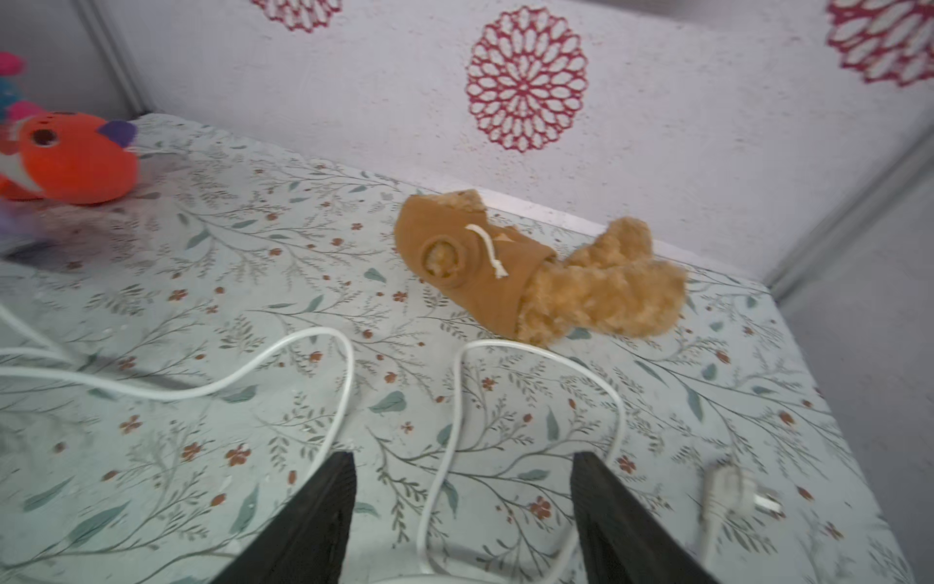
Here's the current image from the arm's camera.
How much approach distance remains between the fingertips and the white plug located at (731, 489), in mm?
109 millimeters in the pointing direction.
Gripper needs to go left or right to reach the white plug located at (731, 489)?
I'd say right.
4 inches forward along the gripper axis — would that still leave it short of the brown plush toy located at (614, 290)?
yes
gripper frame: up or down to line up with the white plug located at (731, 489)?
In gripper coordinates, pointing straight at the white plug located at (731, 489) requires the gripper to move down.
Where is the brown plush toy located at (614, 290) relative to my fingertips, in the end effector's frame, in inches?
You'd move 5.1 inches to the right, 1.6 inches down and 7.5 inches forward.
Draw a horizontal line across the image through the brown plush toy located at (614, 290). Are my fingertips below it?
Yes.
